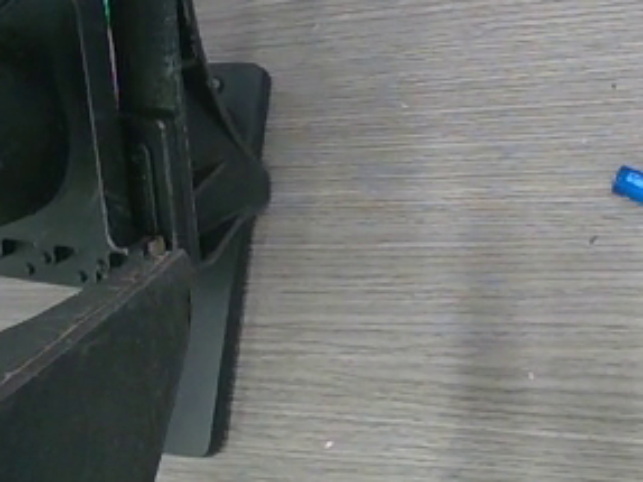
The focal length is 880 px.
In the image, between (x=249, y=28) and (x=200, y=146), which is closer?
(x=200, y=146)

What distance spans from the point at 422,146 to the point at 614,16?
8.5cm

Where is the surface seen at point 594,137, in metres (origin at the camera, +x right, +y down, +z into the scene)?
(0.096, -0.036, 0.299)

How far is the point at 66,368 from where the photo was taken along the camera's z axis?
108 millimetres

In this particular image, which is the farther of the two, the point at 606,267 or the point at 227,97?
the point at 227,97

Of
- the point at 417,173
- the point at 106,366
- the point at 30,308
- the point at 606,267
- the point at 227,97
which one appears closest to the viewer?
the point at 106,366

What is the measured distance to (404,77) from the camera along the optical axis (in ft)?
1.088

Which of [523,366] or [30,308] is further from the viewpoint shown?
[30,308]

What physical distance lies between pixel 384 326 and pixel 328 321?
22 mm

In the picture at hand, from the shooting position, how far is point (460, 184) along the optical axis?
12.41 inches

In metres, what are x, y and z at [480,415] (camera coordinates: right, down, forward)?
(0.054, 0.059, 0.298)

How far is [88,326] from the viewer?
0.381 feet

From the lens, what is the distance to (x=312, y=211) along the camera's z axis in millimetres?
337

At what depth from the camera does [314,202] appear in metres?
0.337

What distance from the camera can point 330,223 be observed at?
33.3 centimetres

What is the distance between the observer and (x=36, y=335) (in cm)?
11.3

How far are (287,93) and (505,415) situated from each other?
5.91 inches

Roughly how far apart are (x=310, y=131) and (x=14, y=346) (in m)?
0.242

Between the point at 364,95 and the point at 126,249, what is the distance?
12.5cm

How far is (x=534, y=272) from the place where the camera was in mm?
299

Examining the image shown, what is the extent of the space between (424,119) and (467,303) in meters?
0.071

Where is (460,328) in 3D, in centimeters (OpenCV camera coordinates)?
(4.9, 3.0, 30.6)

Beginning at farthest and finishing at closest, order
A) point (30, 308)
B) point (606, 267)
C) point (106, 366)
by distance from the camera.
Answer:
1. point (30, 308)
2. point (606, 267)
3. point (106, 366)
